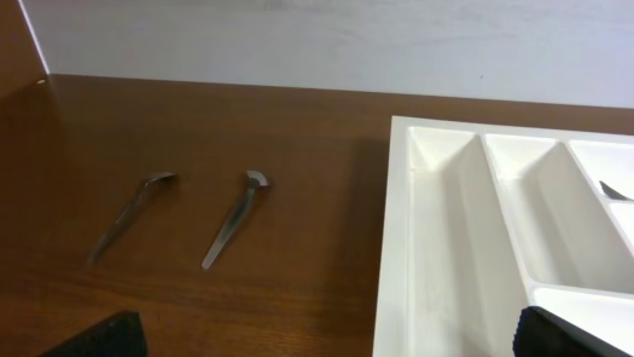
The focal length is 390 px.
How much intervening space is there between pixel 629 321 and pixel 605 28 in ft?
1.463

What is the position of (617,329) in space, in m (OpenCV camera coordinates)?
(0.190, 0.095, 0.234)

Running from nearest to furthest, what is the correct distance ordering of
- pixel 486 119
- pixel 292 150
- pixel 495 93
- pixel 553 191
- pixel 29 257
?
pixel 29 257 < pixel 553 191 < pixel 292 150 < pixel 486 119 < pixel 495 93

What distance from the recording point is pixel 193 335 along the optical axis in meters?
0.269

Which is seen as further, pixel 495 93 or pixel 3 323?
pixel 495 93

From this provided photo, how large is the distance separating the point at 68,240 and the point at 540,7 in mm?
606

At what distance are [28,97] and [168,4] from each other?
0.253 metres

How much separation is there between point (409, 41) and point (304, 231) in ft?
1.143

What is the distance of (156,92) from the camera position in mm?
611

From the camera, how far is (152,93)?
60.7cm

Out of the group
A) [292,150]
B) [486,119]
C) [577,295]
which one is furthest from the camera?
[486,119]

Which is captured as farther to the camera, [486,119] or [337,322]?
[486,119]

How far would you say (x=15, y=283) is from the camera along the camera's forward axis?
1.019 ft

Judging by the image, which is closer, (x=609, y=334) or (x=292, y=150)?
(x=609, y=334)

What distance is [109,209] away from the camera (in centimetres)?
38.3

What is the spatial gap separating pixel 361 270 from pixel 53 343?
222mm

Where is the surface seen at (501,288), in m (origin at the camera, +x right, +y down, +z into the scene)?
(0.129, 0.076, 0.264)

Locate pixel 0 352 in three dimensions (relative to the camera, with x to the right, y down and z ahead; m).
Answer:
(-0.208, 0.115, 0.262)

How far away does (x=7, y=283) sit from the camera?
311 millimetres

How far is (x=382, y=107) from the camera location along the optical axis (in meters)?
0.562

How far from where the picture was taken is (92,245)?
34.4cm

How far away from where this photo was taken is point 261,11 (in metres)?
0.568

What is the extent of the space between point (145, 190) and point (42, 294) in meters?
0.134
